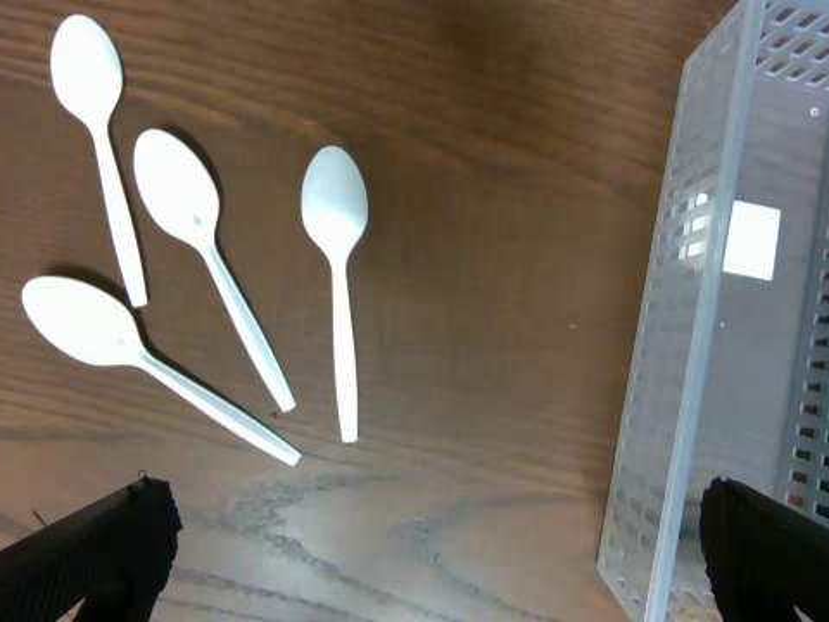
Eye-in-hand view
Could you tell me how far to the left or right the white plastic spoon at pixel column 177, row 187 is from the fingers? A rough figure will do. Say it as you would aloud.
Left by fourteen centimetres.
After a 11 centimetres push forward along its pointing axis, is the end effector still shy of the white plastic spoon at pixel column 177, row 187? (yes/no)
Yes.
